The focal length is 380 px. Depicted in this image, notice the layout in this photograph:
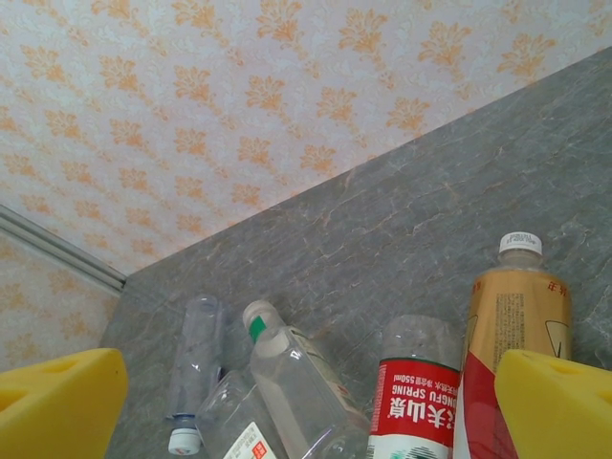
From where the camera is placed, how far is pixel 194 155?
56.9cm

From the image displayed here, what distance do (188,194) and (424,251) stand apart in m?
0.41

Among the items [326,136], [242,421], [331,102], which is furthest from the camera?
[326,136]

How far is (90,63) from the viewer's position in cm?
46.9

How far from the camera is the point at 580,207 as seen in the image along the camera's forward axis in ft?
1.06

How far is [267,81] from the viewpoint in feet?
1.55

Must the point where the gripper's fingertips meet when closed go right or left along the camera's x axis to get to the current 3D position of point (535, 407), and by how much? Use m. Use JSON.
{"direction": "right", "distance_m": 0.048}

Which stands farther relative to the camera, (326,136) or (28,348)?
(28,348)

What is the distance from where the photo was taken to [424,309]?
1.166ft

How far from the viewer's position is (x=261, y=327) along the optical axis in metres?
0.40

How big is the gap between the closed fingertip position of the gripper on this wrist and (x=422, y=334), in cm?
21.2

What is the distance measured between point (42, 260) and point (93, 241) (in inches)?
4.06

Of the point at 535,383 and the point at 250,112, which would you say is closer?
the point at 535,383

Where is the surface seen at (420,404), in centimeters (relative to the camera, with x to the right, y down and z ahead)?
(7.5, 12.0, 25.1)

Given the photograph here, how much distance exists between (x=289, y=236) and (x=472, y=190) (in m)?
0.26

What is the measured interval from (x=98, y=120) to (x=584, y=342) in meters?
0.62

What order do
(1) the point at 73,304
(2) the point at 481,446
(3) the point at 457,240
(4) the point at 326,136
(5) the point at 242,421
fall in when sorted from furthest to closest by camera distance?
1. (1) the point at 73,304
2. (4) the point at 326,136
3. (3) the point at 457,240
4. (5) the point at 242,421
5. (2) the point at 481,446

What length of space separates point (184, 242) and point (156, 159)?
0.20 meters

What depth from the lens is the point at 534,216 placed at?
0.34m

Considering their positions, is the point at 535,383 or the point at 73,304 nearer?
the point at 535,383

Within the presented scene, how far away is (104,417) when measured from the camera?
0.281 feet

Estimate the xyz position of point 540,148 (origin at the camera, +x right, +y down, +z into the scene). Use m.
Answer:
(0.239, -0.080, 0.383)

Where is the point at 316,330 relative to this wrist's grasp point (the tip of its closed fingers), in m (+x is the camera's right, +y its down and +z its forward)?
(0.008, 0.081, 0.323)

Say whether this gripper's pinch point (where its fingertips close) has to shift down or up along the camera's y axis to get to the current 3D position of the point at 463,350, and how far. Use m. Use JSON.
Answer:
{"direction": "down", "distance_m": 0.052}

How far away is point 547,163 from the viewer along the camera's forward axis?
36.8cm

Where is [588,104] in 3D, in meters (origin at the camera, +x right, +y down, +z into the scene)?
(0.286, -0.125, 0.380)

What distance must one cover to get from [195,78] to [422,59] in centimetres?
28.1
